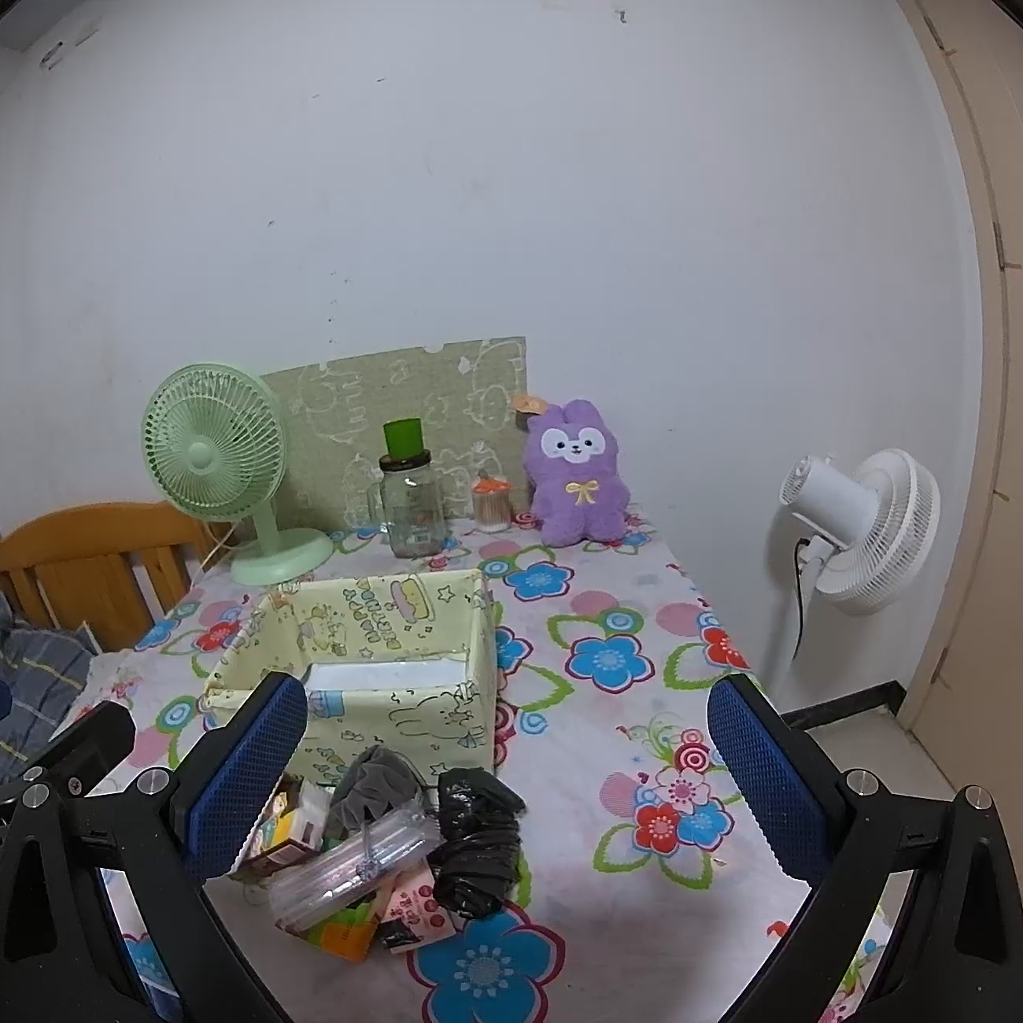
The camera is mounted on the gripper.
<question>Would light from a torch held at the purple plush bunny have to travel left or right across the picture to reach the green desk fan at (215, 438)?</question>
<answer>Left</answer>
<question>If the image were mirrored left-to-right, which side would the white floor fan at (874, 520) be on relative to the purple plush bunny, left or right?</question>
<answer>Left</answer>
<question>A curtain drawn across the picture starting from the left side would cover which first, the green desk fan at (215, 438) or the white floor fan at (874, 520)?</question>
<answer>The green desk fan</answer>
